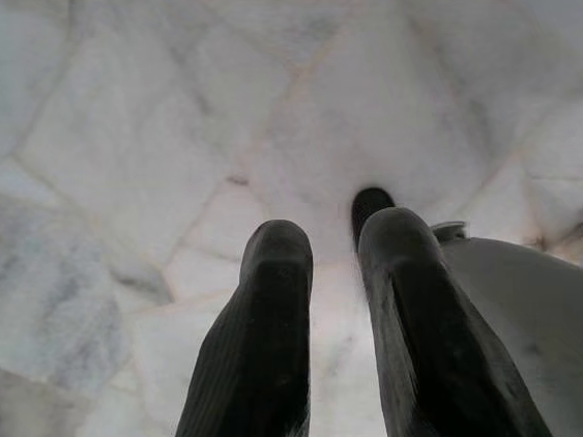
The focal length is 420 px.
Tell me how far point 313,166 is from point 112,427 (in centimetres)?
57.5

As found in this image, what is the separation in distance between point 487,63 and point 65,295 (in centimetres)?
75.2

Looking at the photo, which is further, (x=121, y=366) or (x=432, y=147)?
(x=121, y=366)

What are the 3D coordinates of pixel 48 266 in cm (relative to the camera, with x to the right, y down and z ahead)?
(-40.8, 8.1, 71.4)

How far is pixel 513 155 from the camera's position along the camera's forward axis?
0.576 metres

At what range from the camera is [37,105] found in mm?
682

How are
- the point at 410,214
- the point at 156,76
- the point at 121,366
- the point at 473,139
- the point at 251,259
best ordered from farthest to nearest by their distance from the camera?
the point at 121,366 → the point at 156,76 → the point at 473,139 → the point at 410,214 → the point at 251,259

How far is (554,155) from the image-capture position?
567mm

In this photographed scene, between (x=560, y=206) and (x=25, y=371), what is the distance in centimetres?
91.8

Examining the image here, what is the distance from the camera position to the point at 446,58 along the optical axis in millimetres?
572

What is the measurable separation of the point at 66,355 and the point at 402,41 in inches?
29.30

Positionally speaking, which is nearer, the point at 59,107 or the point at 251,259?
the point at 251,259

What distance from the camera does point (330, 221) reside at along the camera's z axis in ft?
2.059

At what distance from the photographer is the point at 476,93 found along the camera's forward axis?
57.2 centimetres

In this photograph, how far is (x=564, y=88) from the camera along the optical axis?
55.3 centimetres

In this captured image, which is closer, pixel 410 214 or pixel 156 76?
pixel 410 214

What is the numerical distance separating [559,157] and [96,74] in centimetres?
69.8

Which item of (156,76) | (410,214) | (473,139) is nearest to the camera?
(410,214)

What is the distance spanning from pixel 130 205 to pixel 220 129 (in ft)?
0.625

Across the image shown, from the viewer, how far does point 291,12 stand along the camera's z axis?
0.597 m

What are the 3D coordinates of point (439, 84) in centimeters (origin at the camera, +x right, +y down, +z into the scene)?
(20.8, -18.8, 57.8)

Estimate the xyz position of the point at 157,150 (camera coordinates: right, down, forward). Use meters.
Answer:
(-0.207, -0.105, 0.658)

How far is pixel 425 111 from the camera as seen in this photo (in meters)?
0.585
